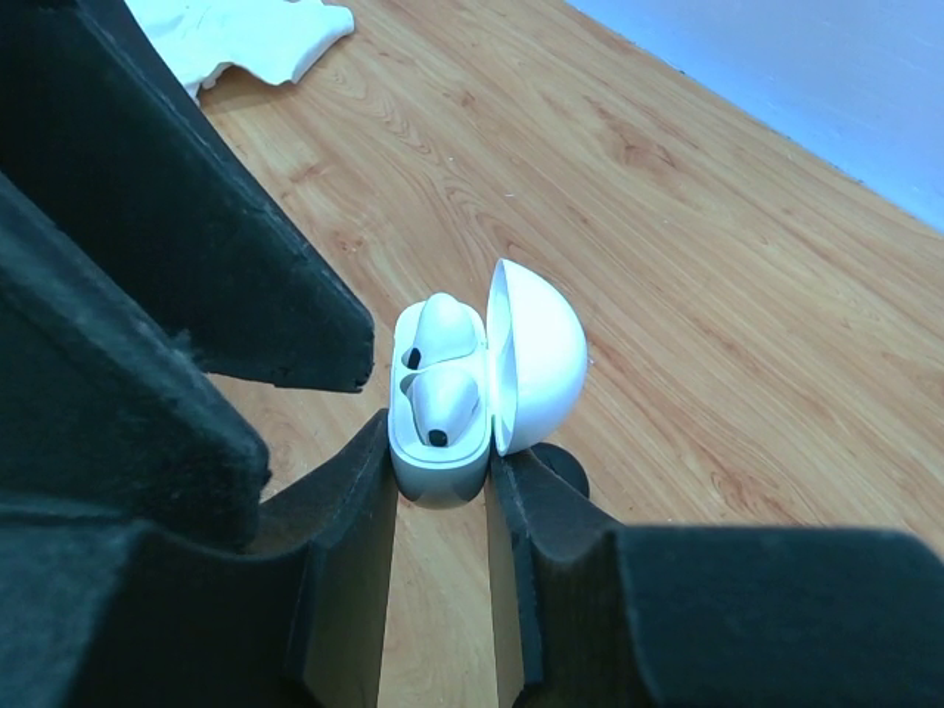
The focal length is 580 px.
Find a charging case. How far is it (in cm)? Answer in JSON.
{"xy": [525, 365], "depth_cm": 10.4}
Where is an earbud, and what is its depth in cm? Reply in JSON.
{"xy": [447, 335], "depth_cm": 12.4}
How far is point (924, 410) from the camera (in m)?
0.360
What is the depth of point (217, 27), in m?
0.531
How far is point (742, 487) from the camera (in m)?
0.316
